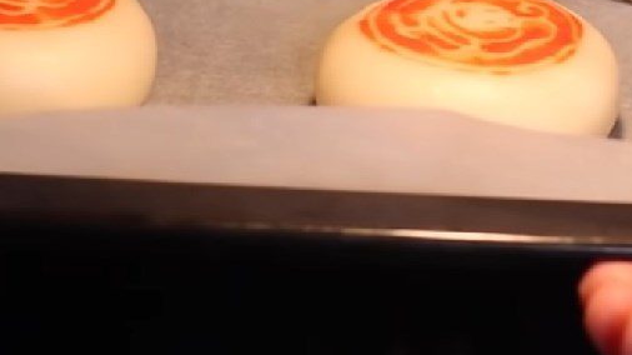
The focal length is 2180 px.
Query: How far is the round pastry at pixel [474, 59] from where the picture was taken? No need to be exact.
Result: Depth: 47 cm.
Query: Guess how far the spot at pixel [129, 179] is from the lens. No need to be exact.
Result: It's about 38 cm away.
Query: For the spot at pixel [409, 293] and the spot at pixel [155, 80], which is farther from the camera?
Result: the spot at pixel [155, 80]
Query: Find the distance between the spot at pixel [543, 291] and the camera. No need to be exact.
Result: 39 cm, roughly.
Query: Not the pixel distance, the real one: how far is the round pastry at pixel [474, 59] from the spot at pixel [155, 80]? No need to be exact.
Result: Approximately 8 cm.
